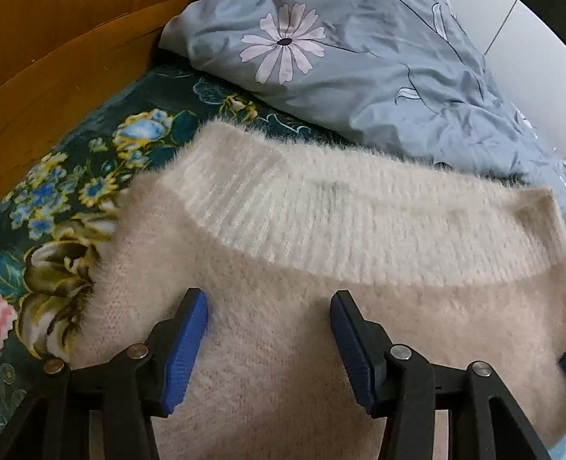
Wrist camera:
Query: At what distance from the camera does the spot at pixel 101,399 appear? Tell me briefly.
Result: Close to 2.3 in.
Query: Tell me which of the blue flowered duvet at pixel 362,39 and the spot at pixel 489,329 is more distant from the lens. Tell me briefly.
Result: the blue flowered duvet at pixel 362,39
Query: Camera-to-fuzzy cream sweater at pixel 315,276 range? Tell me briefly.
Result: Roughly 5.0 in.
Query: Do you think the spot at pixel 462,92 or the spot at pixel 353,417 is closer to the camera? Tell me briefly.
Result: Going with the spot at pixel 353,417.
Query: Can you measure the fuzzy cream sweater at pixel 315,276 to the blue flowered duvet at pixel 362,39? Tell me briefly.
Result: Close to 18.0 in.
